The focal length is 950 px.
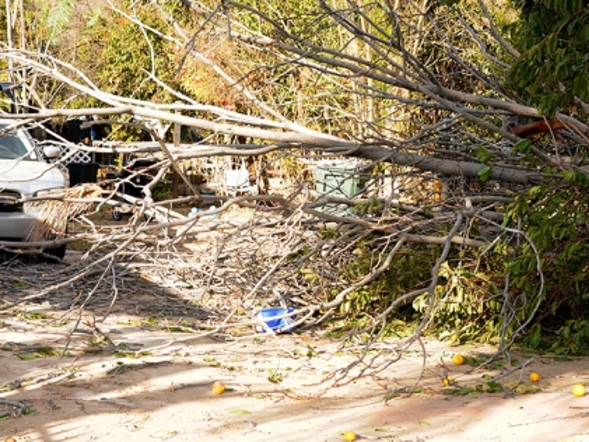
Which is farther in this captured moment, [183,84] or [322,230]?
[183,84]

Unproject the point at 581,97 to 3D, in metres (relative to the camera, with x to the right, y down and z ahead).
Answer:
(1.35, -0.58, 4.59)

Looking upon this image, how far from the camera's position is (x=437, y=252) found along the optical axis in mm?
7831

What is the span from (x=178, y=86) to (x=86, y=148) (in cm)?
1206

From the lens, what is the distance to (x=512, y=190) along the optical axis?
309 inches

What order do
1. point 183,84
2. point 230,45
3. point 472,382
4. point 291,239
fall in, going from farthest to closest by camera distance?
point 183,84, point 230,45, point 291,239, point 472,382

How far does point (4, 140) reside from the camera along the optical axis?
11.3m

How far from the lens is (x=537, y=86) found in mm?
4870

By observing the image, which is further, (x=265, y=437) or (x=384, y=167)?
(x=384, y=167)

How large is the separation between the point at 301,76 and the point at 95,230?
25.6ft

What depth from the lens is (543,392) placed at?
5.92m

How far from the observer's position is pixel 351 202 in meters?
7.72

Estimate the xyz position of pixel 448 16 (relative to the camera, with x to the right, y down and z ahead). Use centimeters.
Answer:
(190, -254, 1198)

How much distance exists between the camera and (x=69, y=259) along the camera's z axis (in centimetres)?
1106

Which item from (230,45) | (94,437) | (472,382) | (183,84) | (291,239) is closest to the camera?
(94,437)

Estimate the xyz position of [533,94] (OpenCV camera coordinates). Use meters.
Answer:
(1.24, -0.66, 5.04)

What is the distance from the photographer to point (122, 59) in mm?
18552

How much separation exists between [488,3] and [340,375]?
8455 mm

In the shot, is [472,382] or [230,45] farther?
[230,45]

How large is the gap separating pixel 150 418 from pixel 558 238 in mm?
3057

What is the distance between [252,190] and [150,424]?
3.48m

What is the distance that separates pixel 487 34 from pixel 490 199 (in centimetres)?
485

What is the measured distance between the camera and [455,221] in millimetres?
7415
